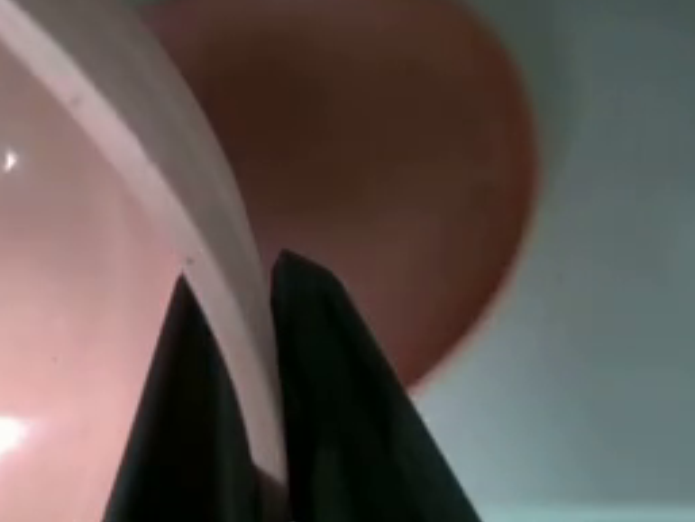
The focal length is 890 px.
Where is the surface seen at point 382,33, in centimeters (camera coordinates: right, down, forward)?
(0.9, -6.2, 25.2)

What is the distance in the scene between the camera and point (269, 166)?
254mm

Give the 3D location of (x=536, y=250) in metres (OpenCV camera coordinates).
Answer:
(0.045, -0.002, 0.227)

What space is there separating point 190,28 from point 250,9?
0.019 m

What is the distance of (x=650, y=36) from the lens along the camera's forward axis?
0.246 meters

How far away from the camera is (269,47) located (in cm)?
26.0

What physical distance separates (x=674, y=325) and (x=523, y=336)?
0.032m

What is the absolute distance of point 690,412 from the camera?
20.5 centimetres

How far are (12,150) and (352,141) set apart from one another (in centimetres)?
13.5

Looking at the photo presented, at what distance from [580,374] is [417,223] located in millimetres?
56

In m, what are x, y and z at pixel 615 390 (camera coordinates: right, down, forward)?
(0.059, 0.030, 0.210)

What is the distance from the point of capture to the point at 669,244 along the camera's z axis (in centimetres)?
22.1

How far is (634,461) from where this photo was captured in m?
0.203

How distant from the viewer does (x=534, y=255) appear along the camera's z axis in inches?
8.91

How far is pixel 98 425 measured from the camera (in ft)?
0.451

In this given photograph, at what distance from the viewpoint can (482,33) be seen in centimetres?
23.9

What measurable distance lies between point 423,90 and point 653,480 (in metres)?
0.114

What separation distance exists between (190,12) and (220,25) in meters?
0.010
